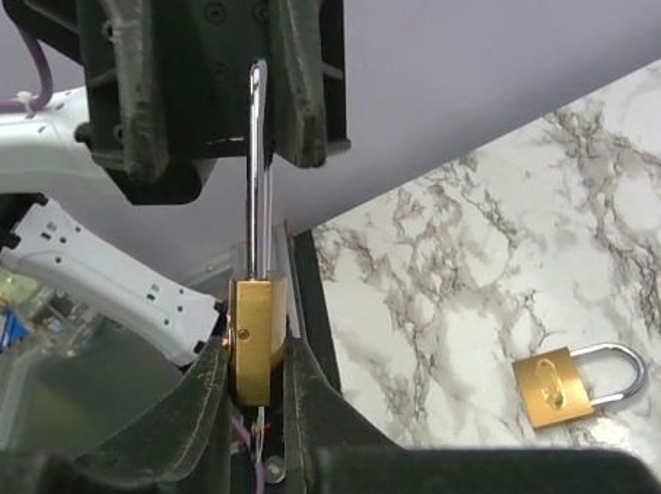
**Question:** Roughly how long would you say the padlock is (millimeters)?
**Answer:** 101

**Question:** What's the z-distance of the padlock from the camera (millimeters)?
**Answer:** 483

